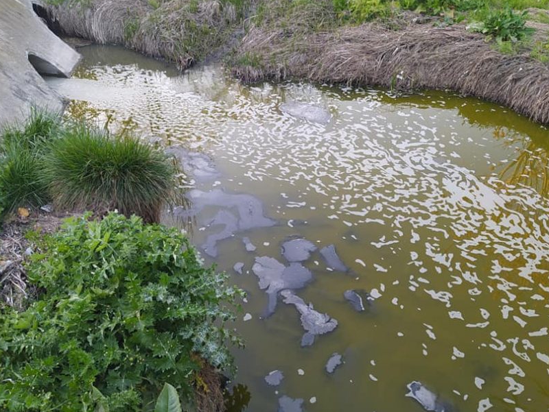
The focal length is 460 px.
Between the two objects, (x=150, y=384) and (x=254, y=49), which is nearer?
(x=150, y=384)

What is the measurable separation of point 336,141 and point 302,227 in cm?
188

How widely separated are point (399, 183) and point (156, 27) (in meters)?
6.72

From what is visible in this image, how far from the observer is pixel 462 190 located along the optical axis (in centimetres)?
477

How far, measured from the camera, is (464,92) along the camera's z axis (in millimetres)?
7118

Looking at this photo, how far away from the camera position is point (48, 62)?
25.3ft

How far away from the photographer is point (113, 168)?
12.9 ft

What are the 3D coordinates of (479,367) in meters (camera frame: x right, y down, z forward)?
(1.36, 1.07, 2.99)

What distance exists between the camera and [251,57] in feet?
26.8

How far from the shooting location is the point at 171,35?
9.13m

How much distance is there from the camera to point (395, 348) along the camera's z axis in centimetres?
315

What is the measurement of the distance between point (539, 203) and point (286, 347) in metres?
3.13

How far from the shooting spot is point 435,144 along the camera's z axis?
5663 millimetres

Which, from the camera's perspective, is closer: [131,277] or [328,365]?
[131,277]

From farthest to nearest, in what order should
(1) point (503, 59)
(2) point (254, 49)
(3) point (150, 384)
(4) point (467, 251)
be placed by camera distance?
1. (2) point (254, 49)
2. (1) point (503, 59)
3. (4) point (467, 251)
4. (3) point (150, 384)

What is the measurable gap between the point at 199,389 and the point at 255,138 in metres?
3.95

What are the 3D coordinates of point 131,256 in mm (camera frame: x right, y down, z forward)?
(-792, 282, 2556)

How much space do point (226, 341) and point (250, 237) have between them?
1.27 m

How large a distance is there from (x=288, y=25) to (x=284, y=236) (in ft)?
19.2

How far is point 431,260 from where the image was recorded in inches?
153

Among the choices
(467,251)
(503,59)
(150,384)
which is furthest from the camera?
(503,59)

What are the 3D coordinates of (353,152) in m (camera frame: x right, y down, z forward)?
(0.97, -0.65, 5.55)

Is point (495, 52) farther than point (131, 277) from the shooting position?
Yes
